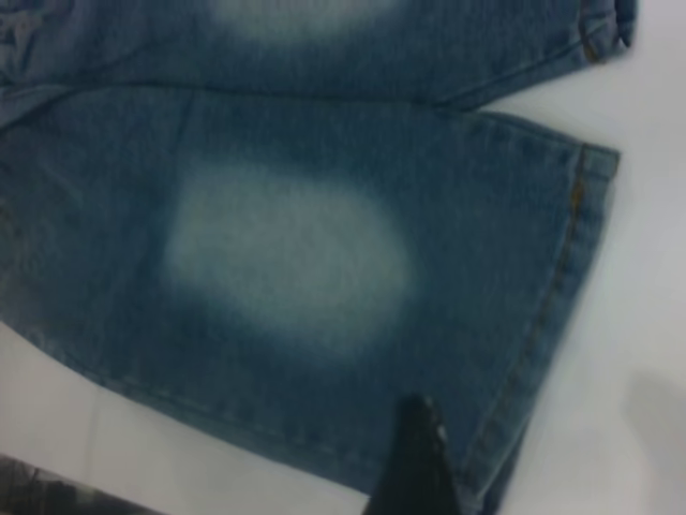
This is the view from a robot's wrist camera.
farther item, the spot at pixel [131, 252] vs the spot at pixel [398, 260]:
the spot at pixel [131, 252]
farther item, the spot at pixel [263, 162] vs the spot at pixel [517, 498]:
the spot at pixel [263, 162]
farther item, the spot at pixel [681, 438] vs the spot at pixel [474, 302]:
the spot at pixel [474, 302]
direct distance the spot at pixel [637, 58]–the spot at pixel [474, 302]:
0.138 m
